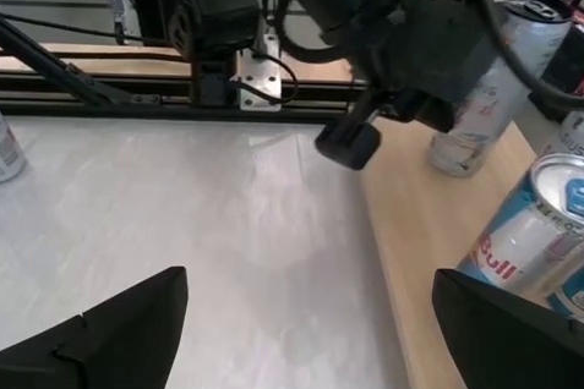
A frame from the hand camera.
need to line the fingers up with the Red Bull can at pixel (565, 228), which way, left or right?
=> right
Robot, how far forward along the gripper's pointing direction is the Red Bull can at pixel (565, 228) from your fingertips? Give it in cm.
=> 8.6
